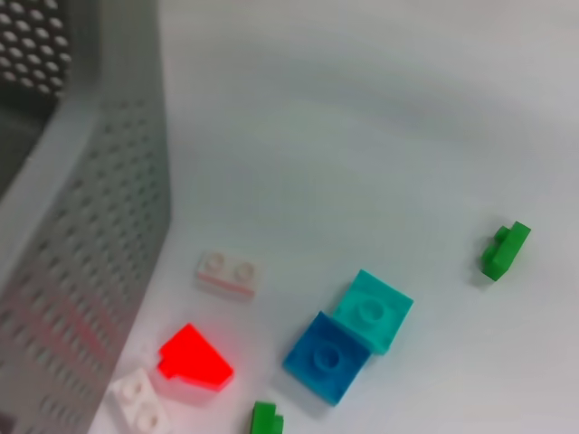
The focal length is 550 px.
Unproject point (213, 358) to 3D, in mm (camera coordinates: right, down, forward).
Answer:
(-33, 64, 256)

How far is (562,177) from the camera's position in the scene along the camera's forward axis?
1.125 feet

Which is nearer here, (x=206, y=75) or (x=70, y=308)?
(x=70, y=308)

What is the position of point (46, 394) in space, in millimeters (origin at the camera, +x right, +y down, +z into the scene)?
(-76, 56, 178)

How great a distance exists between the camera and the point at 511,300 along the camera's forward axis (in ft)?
0.99

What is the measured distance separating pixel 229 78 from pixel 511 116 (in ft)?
0.61

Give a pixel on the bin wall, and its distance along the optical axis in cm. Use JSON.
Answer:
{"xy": [100, 254], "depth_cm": 19.1}

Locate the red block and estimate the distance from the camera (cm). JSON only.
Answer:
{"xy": [194, 357], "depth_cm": 25.5}

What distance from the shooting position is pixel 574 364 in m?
0.29

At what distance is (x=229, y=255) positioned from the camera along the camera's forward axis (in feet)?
0.95

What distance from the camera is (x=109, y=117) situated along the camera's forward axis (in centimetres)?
16.6

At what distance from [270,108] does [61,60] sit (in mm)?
126

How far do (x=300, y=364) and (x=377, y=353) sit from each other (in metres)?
0.04

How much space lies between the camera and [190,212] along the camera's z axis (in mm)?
307

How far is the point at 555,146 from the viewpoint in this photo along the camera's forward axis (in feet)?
1.16

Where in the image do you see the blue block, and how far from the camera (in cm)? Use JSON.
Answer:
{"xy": [327, 357], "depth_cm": 26.7}

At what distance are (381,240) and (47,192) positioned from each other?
8.37 inches

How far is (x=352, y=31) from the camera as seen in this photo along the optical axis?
0.39m

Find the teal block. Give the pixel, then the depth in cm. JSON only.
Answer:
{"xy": [373, 310], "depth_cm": 28.1}

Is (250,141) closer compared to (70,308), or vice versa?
(70,308)

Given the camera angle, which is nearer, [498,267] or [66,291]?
[66,291]
